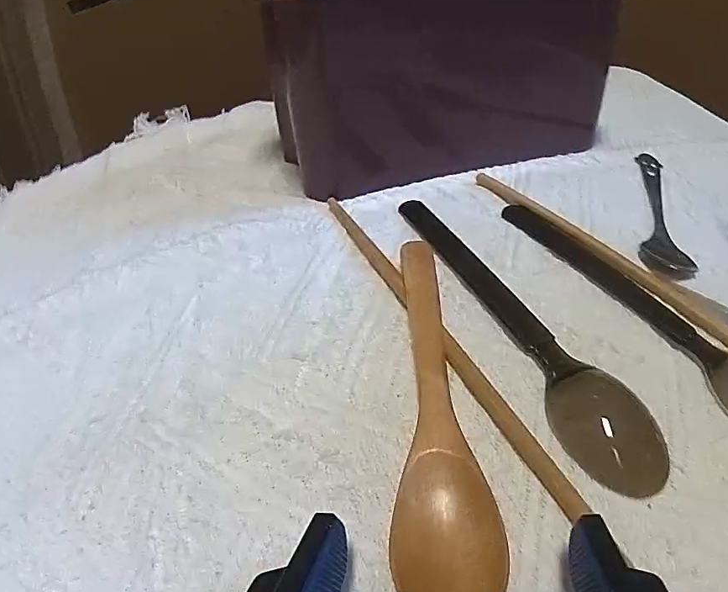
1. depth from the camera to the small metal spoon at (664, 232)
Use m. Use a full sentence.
The camera is 0.22 metres from the small metal spoon at (664, 232).
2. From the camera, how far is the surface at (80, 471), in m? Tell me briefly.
The depth is 0.15 metres.
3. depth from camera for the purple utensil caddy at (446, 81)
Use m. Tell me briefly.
It's 0.23 metres away.
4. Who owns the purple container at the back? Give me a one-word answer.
Unknown
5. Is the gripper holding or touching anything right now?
No, its jaws are open and don't appear to be gripping anything.
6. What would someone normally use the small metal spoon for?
Stirring drinks or eating
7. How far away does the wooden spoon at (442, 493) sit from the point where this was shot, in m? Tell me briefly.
Around 0.12 metres.
